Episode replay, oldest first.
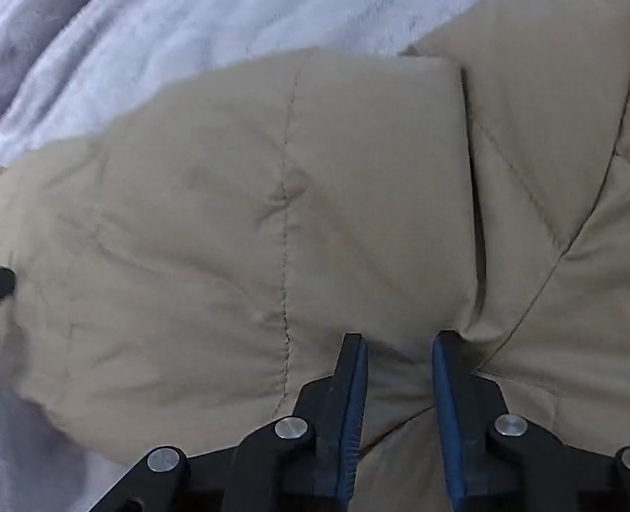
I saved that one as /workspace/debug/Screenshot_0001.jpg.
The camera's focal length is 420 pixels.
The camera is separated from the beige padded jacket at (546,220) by 9.0 centimetres.
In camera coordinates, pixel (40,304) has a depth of 17.6 centimetres.
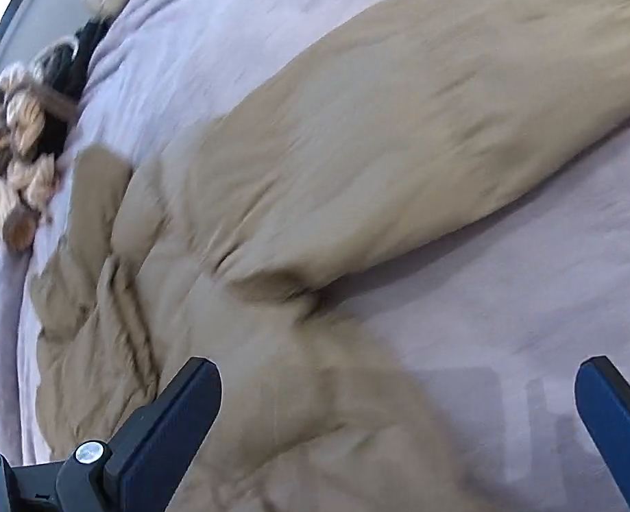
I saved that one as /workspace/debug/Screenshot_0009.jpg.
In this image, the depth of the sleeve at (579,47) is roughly 12.3 centimetres.
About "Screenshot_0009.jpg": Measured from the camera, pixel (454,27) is 16.6 centimetres away.
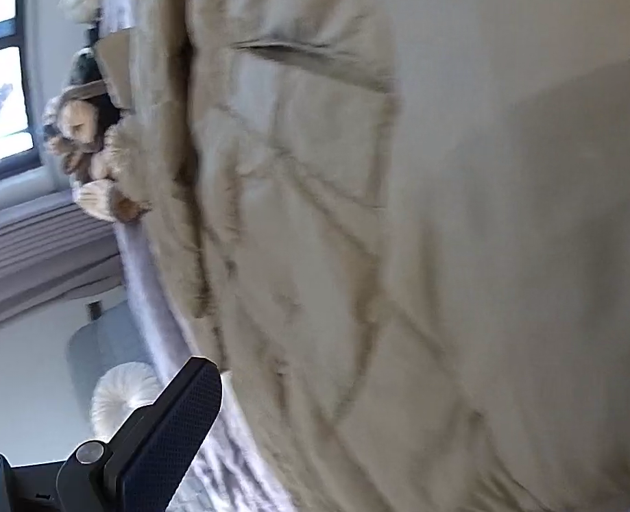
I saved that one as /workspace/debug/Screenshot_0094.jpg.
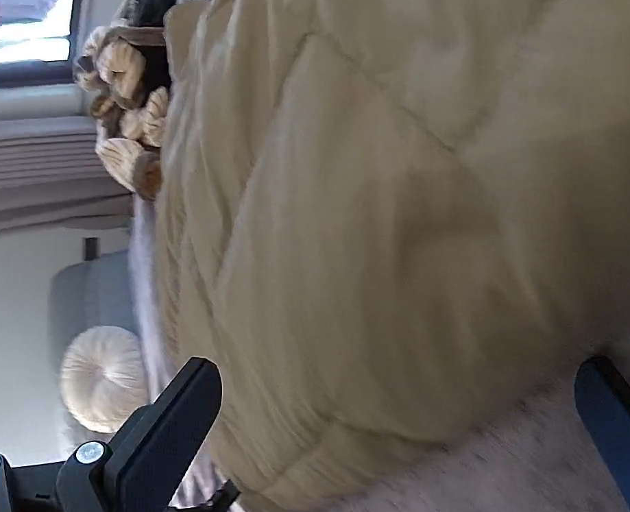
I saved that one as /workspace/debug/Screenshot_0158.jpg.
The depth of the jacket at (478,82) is 6.8 centimetres.
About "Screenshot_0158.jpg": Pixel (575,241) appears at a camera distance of 6.1 centimetres.
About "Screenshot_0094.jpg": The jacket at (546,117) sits 5.7 centimetres from the camera.
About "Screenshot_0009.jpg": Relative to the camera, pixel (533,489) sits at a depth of 11.9 centimetres.
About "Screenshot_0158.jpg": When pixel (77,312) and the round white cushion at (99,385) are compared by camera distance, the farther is pixel (77,312).
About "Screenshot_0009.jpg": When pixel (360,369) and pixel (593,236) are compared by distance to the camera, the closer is pixel (593,236).
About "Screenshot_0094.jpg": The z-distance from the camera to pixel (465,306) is 8.6 centimetres.
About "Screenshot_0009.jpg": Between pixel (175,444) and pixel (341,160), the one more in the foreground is pixel (175,444).
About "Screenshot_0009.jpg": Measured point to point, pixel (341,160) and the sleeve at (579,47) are 11.2 centimetres apart.
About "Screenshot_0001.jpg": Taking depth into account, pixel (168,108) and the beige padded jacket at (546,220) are 15.3 centimetres apart.
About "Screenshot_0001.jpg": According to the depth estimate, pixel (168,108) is 16.9 centimetres from the camera.
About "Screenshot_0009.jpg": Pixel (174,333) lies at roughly 25.3 centimetres from the camera.
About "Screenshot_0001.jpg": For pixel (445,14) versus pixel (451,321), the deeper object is pixel (445,14).
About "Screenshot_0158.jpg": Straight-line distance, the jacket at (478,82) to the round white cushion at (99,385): 146.6 centimetres.
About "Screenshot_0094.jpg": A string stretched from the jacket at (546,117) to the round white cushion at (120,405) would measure 160.7 centimetres.
